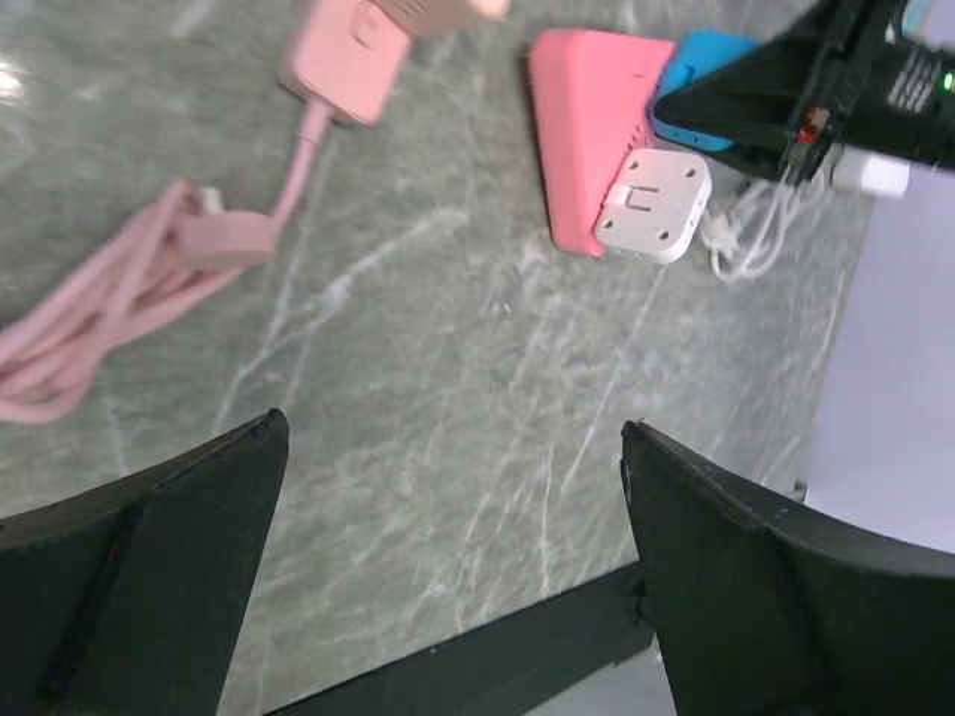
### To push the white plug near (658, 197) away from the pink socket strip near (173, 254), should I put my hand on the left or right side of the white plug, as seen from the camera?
left

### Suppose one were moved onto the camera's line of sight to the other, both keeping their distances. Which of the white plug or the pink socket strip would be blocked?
the white plug

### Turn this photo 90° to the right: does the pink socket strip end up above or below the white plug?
above

